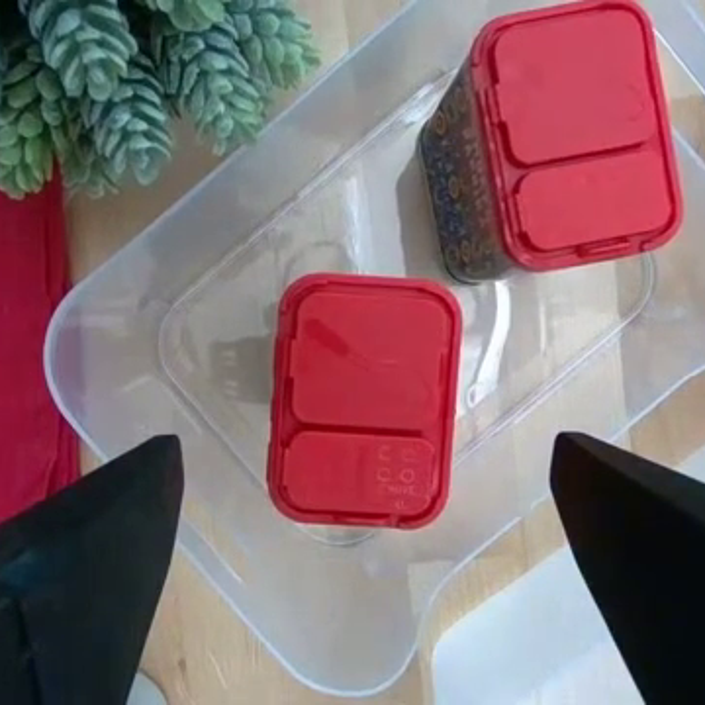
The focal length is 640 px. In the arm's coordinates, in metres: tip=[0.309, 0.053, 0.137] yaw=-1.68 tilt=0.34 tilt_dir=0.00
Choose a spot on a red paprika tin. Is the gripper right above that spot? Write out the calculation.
Red paprika tin: pixel (365, 369)
Spot straight below the gripper: (359, 414)
Offset right in the picture ≈ 0.002 m
Offset up in the picture ≈ 0.012 m
Picture right, in the arm's axes = (cos(yaw), sin(yaw)) = (cos(-1.68), sin(-1.68)) = (-0.109, -0.994)
Picture up, in the arm's axes = (-sin(yaw), cos(yaw)) = (0.994, -0.109)
Move = offset right * picture right + offset up * picture up = 0.002 * (-0.109, -0.994) + 0.012 * (0.994, -0.109) = (0.012, -0.003) m
Goal = tip + move = (0.309, 0.053) + (0.012, -0.003) = (0.321, 0.050) m
Distance to move = sqrt(0.012^2 + (-0.003)^2) = 0.012 m
Lined up (within 0.02 m)? 0.012 < 0.02, so yes
